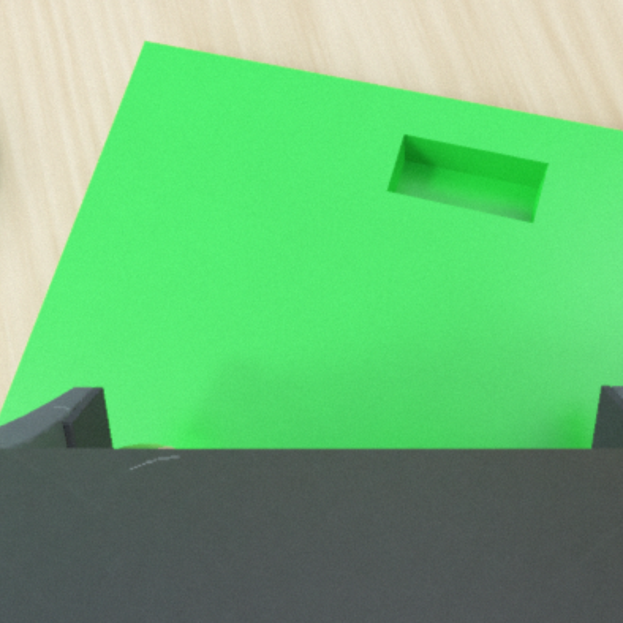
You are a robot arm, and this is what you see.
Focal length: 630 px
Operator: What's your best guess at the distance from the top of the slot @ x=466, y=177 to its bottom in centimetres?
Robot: 1.4 cm
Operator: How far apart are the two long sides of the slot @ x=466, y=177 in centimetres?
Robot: 1.7 cm
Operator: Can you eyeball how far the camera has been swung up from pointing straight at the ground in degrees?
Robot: 18°
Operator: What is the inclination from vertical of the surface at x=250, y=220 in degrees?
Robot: 90°
